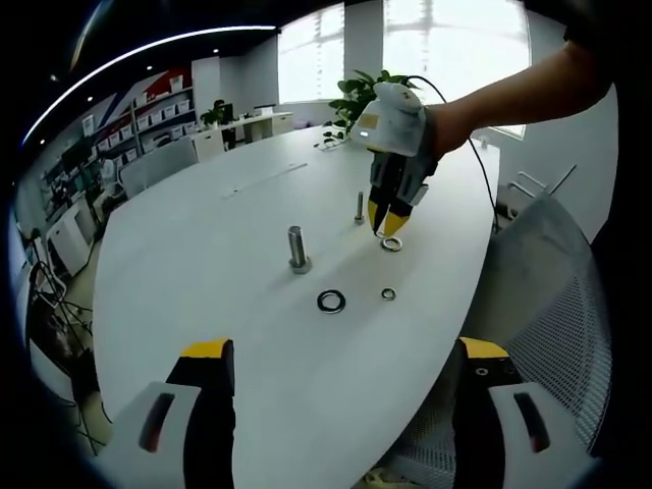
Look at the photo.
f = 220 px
1. Based on this photo, what's the distance between the spot at pixel (311, 433) and the spot at pixel (263, 216)?
(1) 27.0 in
(2) 15.0 in
(2)
2. Please verify whether the lens is less than 4 in from the spot at pixel (239, 364).
(1) Yes
(2) No
(2)
3. From the camera's point of view, how much farther is the spot at pixel (331, 83) than the spot at pixel (263, 216)?
(1) 85.1 in
(2) 48.4 in
(3) 27.5 in
(4) 15.7 in
(1)
4. Compute the norm of the vector from the spot at pixel (320, 372) to the spot at pixel (438, 100).
(1) 45.9 in
(2) 70.9 in
(3) 29.7 in
(4) 109.7 in
(4)
5. How far apart, point to point, are the spot at pixel (331, 83) and the spot at pixel (166, 266)?
(1) 62.0 in
(2) 91.7 in
(3) 135.7 in
(4) 200.9 in
(3)
6. As seen in the photo, which lies farther from the camera: the spot at pixel (166, 266) or the spot at pixel (438, 100)?
(1) the spot at pixel (438, 100)
(2) the spot at pixel (166, 266)
(1)
